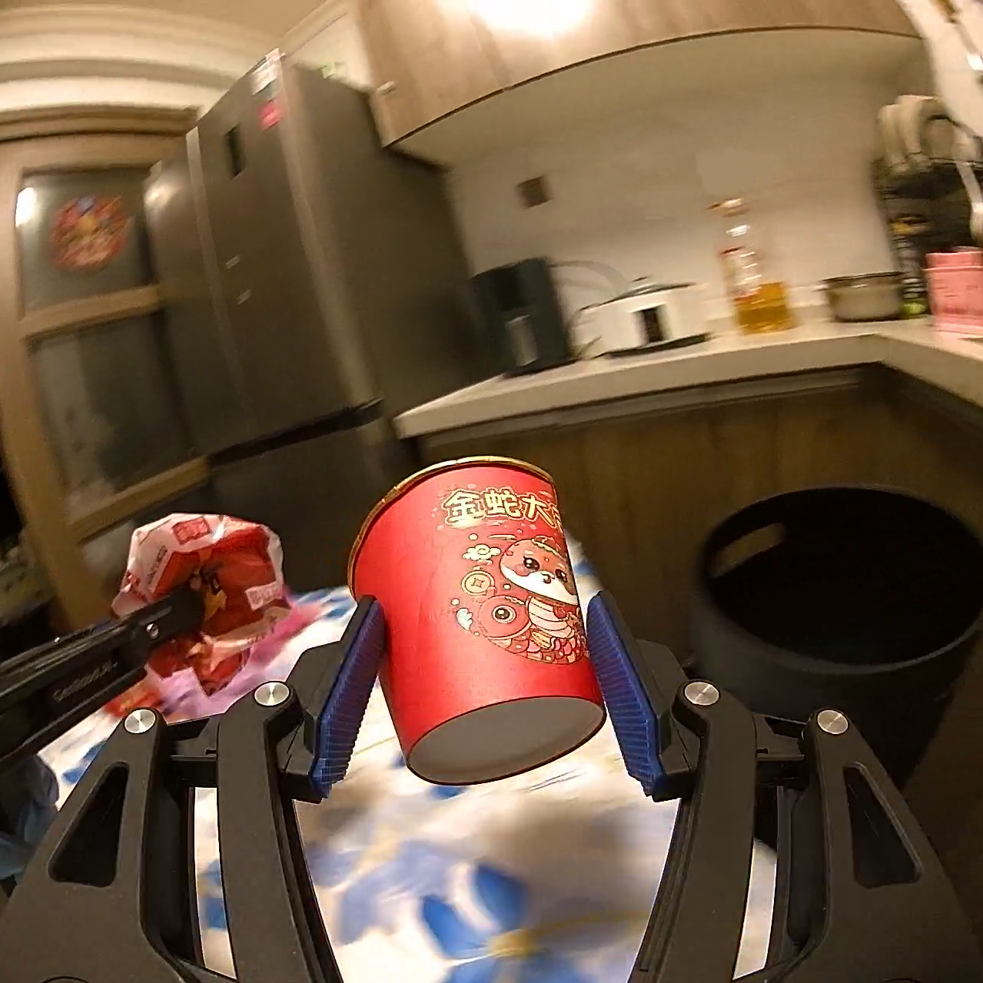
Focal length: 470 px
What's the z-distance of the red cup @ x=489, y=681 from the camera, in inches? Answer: The depth is 3.8 inches.
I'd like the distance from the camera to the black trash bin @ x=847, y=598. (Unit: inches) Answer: Depth: 12.5 inches.
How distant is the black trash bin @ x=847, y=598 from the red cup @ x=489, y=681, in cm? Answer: It's about 39.4 centimetres.
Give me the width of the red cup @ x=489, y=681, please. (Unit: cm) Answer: Probably around 5.0 centimetres.
